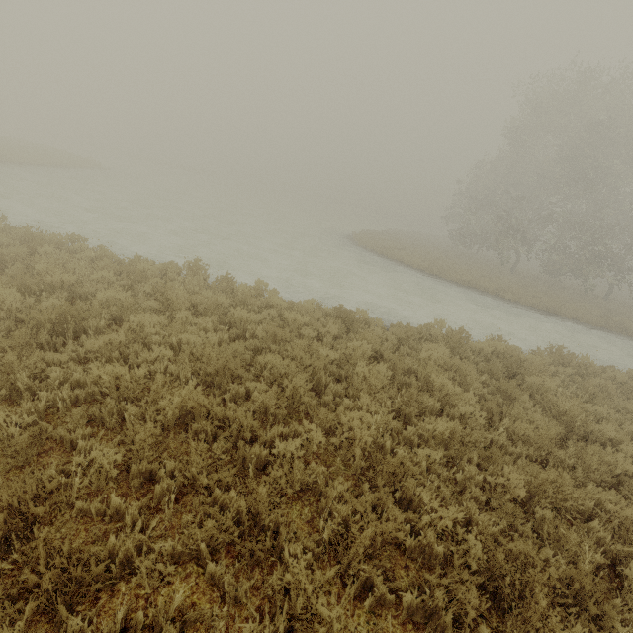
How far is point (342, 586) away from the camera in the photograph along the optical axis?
10.9 ft

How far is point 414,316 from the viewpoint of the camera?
12.8m

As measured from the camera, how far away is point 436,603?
3076mm

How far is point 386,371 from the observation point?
271 inches

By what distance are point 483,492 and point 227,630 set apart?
153 inches

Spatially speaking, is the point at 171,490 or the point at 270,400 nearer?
the point at 171,490

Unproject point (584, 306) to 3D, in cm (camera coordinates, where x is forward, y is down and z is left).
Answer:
(2000, -66, -1691)

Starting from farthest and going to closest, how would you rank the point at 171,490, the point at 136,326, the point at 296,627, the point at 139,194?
the point at 139,194 → the point at 136,326 → the point at 171,490 → the point at 296,627

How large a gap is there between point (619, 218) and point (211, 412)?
112 ft

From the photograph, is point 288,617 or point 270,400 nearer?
point 288,617

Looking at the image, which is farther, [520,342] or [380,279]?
[380,279]

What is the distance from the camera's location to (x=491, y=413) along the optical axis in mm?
6441

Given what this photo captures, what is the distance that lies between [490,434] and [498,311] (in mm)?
13028

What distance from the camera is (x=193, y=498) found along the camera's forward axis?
3713 millimetres

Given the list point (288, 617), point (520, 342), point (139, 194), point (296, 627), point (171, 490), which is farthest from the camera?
point (139, 194)

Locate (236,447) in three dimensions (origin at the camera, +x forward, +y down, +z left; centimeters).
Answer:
(461, 191, 116)

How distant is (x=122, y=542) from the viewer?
3059 millimetres

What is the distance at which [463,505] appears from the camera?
14.3ft
